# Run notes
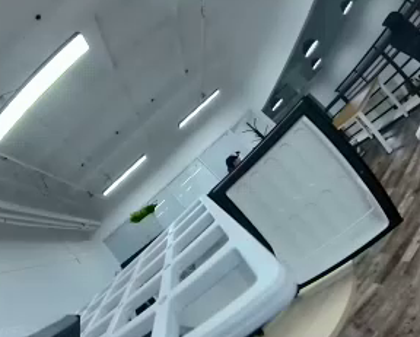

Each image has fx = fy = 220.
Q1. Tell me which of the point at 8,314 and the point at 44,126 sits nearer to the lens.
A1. The point at 8,314.

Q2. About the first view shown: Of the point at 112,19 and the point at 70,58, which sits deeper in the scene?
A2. The point at 112,19.

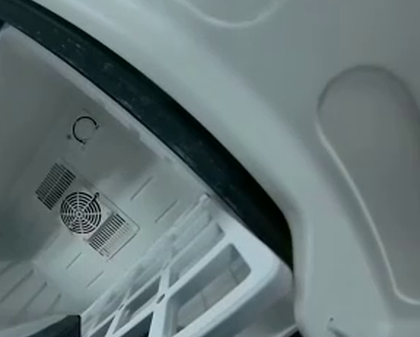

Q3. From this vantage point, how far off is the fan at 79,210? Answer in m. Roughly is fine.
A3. 0.3 m.

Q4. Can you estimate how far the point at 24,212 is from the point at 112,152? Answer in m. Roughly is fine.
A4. 0.2 m.

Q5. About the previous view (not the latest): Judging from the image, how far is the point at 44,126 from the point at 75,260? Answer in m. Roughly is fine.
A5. 2.6 m.

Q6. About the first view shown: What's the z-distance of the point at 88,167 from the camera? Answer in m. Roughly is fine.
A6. 4.4 m.

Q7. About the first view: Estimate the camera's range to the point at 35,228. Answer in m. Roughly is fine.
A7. 2.9 m.

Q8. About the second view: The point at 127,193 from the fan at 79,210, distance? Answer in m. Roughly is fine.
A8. 0.1 m.

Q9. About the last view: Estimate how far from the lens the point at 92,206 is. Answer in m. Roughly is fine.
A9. 0.3 m.

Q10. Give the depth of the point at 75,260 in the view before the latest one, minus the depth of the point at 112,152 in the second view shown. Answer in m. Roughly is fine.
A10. 3.0 m.

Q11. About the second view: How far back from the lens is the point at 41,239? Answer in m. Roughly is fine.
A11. 0.3 m.

